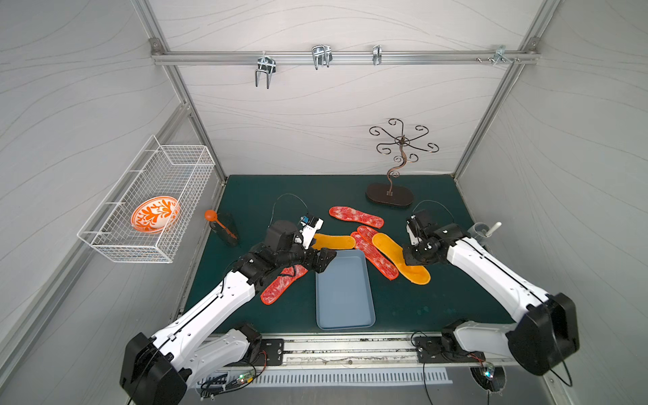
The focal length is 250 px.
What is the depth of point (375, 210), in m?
1.121
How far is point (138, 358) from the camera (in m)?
0.392
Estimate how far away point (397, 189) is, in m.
1.143
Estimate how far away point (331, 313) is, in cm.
82.2
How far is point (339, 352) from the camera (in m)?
0.768
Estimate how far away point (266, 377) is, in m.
0.716
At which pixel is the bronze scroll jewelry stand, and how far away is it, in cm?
(384, 193), 115.4 cm
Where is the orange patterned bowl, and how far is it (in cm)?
(154, 214), 67.5 cm
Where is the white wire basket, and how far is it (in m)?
(145, 218), 0.658 m
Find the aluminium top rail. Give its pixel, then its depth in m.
(158, 58), 0.790 m
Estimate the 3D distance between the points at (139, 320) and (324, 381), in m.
0.569
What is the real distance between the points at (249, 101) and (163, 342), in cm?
84.3
